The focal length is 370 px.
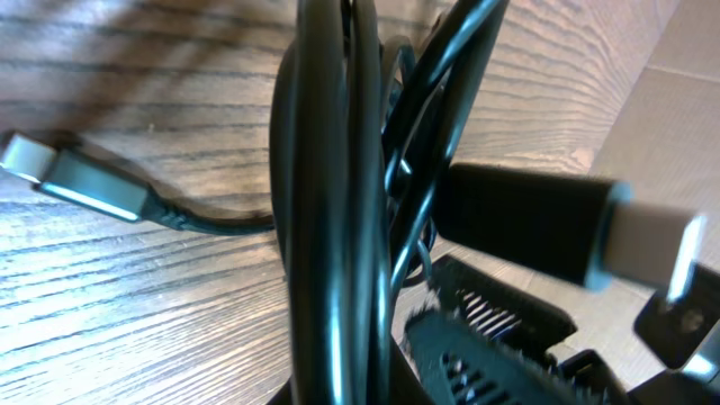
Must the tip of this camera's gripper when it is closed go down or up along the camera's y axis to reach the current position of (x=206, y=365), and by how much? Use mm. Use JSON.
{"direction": "down", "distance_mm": 32}

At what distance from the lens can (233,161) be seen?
0.115m

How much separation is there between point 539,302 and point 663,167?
0.631 m

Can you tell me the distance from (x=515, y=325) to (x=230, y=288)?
0.147 meters

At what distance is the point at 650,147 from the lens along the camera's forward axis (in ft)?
2.116

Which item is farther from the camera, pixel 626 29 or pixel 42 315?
pixel 626 29

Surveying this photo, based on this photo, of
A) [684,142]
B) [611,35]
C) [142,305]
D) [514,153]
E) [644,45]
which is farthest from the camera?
[684,142]

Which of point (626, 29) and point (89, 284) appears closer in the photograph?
point (89, 284)

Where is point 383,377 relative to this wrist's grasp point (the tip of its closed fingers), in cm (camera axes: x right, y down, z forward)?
(0.5, -0.4, -3.4)

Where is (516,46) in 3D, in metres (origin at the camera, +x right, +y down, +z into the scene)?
(0.097, -0.097, 0.226)

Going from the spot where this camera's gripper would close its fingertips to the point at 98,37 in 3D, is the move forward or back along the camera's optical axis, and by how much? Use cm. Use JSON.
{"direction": "back", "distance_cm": 1.9}

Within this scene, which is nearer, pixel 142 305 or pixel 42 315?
pixel 42 315

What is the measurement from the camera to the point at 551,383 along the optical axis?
0.117 metres

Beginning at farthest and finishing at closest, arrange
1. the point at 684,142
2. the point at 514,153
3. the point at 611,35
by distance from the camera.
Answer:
the point at 684,142 > the point at 611,35 > the point at 514,153

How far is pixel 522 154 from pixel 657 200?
49.9 centimetres

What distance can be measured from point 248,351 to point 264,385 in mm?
36

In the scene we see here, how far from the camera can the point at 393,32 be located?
0.141 m

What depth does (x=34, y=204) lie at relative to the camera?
81mm

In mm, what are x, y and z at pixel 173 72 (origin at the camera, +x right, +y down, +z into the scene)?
(-47, -33, 90)

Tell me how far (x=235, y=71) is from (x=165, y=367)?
10.8cm

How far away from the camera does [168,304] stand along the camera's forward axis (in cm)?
12.1

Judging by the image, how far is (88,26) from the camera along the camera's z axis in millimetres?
75

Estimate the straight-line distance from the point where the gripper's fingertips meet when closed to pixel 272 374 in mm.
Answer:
117

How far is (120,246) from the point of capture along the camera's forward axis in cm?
10.0

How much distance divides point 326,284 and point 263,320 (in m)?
0.122

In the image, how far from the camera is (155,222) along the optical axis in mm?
104

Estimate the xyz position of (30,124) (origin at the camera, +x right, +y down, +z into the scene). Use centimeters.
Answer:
(-6.8, -1.6, 7.5)
